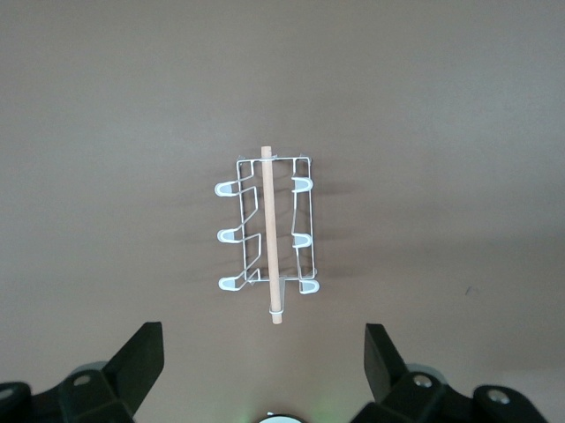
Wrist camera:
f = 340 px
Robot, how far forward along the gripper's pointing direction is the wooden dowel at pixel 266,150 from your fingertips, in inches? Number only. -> 11.9
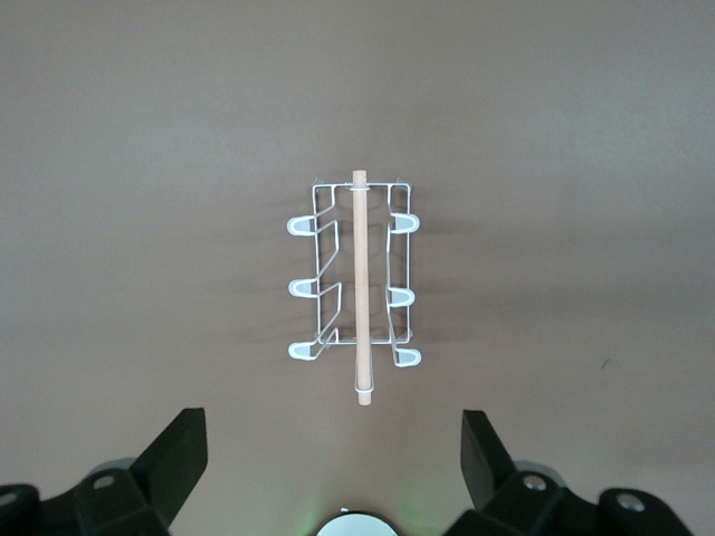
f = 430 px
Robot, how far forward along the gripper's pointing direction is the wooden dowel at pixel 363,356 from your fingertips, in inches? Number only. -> 11.6
